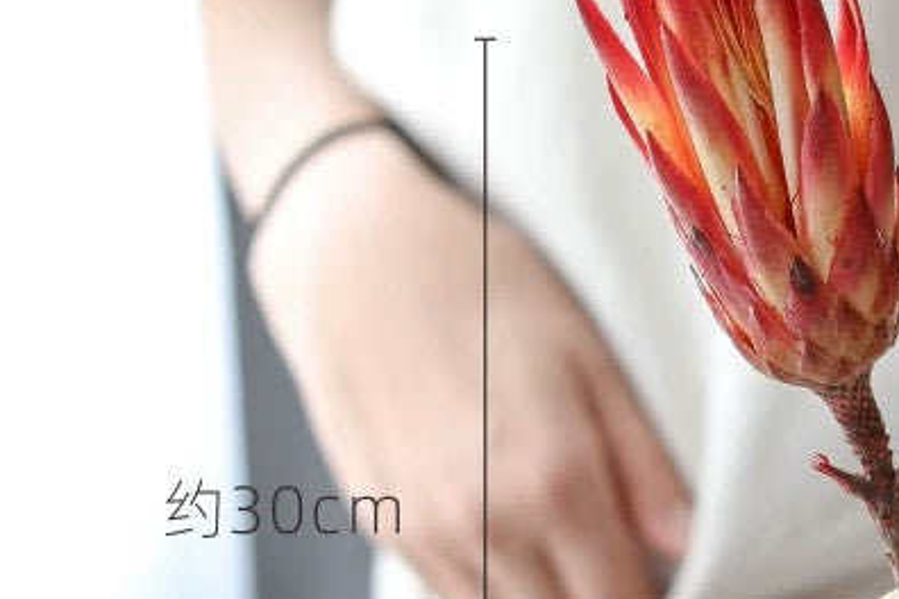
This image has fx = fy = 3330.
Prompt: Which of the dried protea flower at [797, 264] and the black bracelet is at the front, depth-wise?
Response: The dried protea flower

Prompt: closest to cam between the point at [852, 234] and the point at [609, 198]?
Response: The point at [852, 234]

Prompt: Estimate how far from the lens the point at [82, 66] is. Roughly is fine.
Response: 92 cm

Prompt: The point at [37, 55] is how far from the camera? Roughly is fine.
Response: 91 cm

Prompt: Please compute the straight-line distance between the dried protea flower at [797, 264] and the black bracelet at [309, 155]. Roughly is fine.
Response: 36 cm

